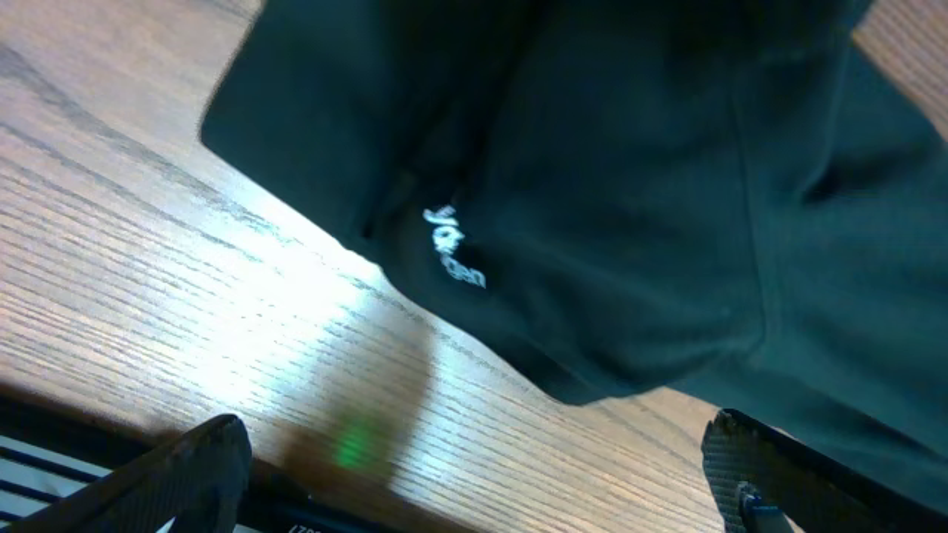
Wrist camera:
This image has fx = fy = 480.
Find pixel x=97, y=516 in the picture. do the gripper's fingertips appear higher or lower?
Higher.
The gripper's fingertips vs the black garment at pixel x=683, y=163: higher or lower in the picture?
Lower.
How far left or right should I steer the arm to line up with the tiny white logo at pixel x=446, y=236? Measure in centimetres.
1.2 centimetres left.
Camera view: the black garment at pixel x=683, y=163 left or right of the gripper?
Right.
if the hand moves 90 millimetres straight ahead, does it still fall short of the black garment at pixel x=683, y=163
Yep.
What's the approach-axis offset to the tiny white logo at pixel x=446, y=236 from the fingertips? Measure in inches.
4.4 inches.
